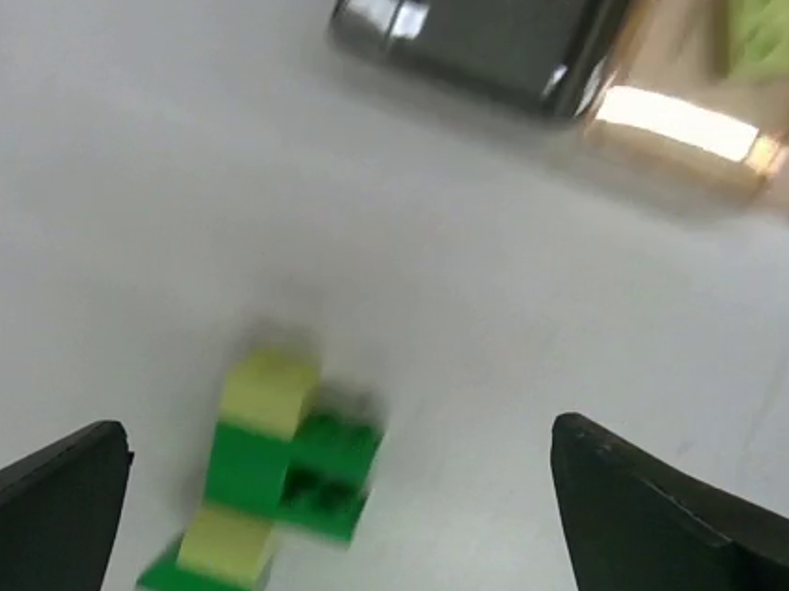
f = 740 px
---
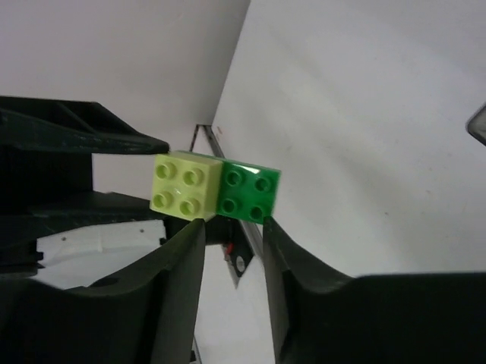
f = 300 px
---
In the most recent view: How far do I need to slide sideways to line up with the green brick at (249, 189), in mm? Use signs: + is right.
+8
